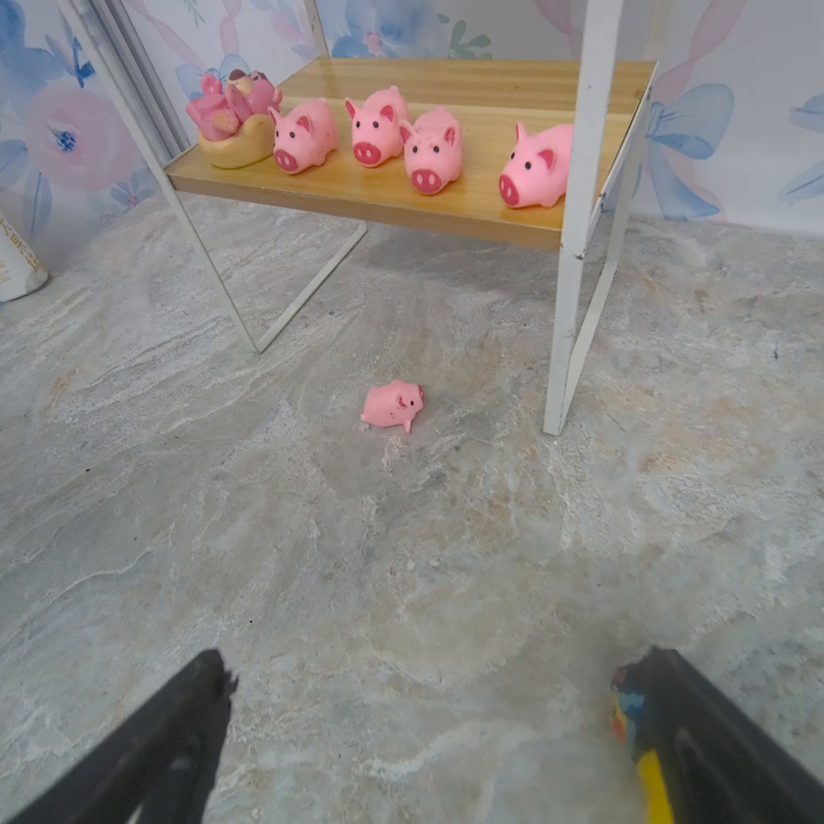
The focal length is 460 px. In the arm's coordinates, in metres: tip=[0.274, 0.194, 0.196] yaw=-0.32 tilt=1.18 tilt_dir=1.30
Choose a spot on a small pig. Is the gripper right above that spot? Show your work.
Small pig: pixel (534, 178)
Going straight down, the gripper lands at: (490, 775)
Error right in the image ~ 0.042 m
Error up in the image ~ 0.197 m
Image right, in the arm's axes = (cos(yaw), sin(yaw)) = (cos(-0.32), sin(-0.32)) = (0.949, -0.315)
Image up, in the arm's axes = (-sin(yaw), cos(yaw)) = (0.315, 0.949)
Move = error right * image right + error up * image up = 0.042 * (0.949, -0.315) + 0.197 * (0.315, 0.949) = (0.102, 0.174) m
Goal = tip + move = (0.274, 0.194) + (0.102, 0.174) = (0.376, 0.368) m
Distance to move = sqrt(0.102**2 + 0.174**2) = 0.202 m
Lined up (within 0.02 m)? 0.202 >= 0.02, so no
